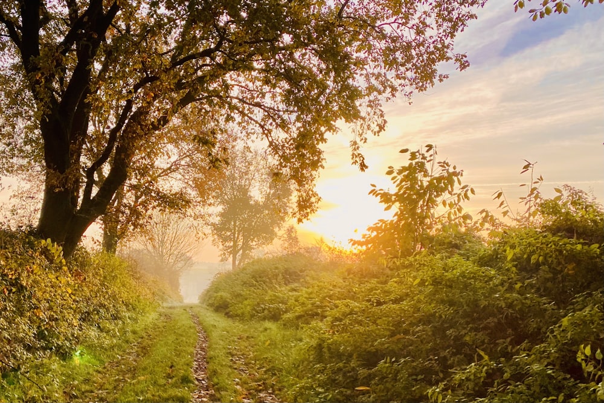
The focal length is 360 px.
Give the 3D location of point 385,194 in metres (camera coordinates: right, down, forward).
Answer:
(1.02, -0.08, 4.32)

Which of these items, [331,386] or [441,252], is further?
[441,252]

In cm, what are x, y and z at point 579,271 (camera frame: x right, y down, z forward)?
(489, 123, 627)

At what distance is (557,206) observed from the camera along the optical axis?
687cm

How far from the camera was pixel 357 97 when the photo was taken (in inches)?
431

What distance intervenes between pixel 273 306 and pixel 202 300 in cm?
1698

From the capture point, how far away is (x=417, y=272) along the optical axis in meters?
8.60

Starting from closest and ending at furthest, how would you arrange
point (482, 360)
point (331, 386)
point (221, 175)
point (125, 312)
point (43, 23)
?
1. point (482, 360)
2. point (331, 386)
3. point (43, 23)
4. point (125, 312)
5. point (221, 175)

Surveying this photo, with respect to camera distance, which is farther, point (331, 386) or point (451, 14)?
point (451, 14)

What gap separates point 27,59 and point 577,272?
1553 centimetres

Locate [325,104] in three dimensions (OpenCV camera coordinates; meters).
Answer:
(0.75, -3.03, 11.16)

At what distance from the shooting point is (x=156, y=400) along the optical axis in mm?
8070

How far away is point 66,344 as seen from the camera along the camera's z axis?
9.69 metres

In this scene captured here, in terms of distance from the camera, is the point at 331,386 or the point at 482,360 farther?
the point at 331,386

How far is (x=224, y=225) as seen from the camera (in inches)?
1619

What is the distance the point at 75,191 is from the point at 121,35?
7.48 m

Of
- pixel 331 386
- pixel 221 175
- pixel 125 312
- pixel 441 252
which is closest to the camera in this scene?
pixel 331 386

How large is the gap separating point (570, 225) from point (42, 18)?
662 inches

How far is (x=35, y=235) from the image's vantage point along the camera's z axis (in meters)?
12.3

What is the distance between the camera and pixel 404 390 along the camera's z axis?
6914mm

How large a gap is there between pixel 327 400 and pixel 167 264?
48950mm

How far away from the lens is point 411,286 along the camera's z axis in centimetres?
934

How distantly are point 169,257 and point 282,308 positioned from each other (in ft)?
125
